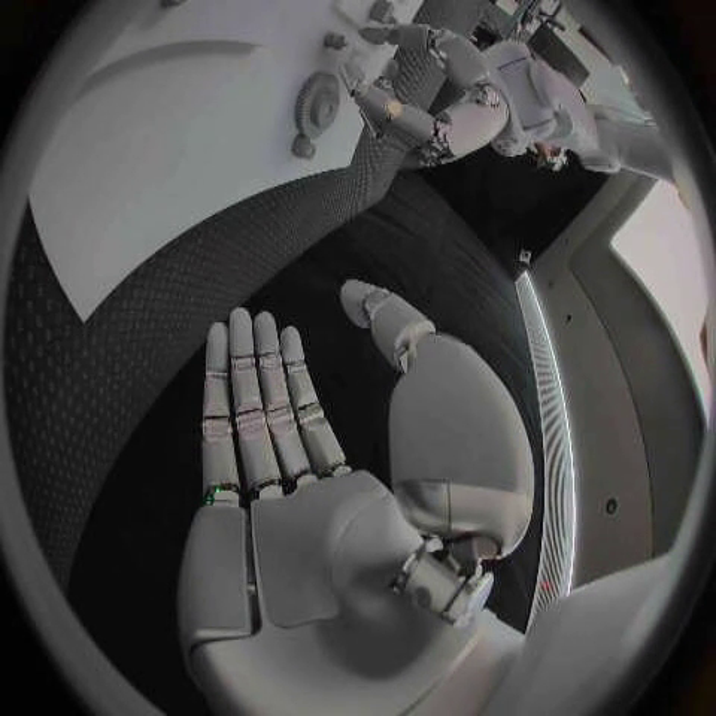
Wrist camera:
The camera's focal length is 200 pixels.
### Check whether the distance from the camera to the spot at (208, 170) is below 20 cm. (Y/N)
Y

### Check whether the distance from the camera to the spot at (521, 373) is below 300 cm. (Y/N)
Y

### Check whether the distance from the camera to the spot at (339, 218) is below 83 cm. (Y/N)
Y

